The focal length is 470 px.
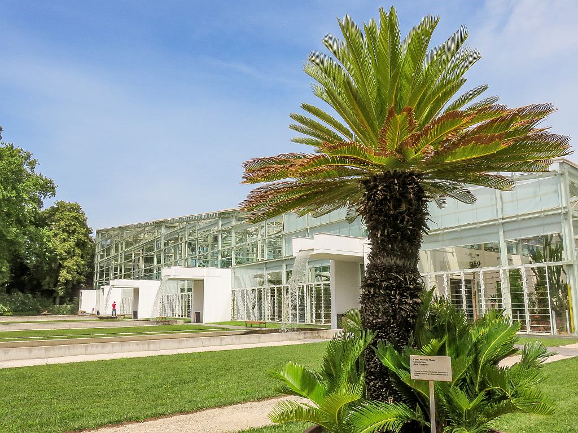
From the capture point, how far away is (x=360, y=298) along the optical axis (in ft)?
20.2

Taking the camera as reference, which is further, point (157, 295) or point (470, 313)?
point (157, 295)

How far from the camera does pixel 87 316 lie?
45594 mm

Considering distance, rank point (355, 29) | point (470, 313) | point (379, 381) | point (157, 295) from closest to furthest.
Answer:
point (379, 381) → point (355, 29) → point (470, 313) → point (157, 295)

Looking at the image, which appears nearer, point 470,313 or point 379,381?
point 379,381

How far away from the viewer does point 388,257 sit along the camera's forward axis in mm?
5832

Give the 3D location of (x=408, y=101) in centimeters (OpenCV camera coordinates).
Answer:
(163, -158, 643)

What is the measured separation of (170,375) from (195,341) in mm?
7185

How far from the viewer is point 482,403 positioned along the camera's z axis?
4.72m

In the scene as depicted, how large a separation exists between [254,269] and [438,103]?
28.6 metres

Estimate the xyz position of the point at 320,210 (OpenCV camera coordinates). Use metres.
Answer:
(0.59, -0.12, 8.76)

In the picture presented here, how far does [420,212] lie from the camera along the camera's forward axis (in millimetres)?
6004

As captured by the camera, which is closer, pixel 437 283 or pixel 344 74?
pixel 344 74

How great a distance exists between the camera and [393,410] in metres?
4.71

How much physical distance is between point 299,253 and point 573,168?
11609 millimetres

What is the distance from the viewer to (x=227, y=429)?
20.1 feet

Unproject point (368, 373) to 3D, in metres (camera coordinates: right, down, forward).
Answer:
(0.94, 1.87, 5.60)

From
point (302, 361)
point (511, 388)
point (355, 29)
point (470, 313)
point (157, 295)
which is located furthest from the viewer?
point (157, 295)

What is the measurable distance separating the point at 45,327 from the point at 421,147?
27.2 m

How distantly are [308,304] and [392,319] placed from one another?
2316cm

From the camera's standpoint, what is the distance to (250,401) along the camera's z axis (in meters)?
7.84

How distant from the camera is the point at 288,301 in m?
29.9

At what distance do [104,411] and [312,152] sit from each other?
5.07m
